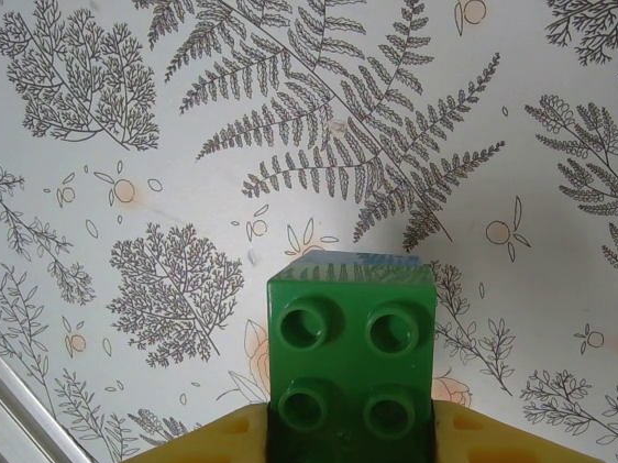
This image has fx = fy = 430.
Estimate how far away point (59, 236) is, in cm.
17.9
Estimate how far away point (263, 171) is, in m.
0.160
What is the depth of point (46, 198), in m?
0.177
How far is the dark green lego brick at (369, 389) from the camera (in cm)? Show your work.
Physical span ~ 3.0 cm
Endpoints: (271, 389), (430, 389)
Apparent span = 430 - 271 = 159 px
Distance from the camera = focal length * physical span / apparent span = 430 * 3.0 / 159 = 8.1 cm
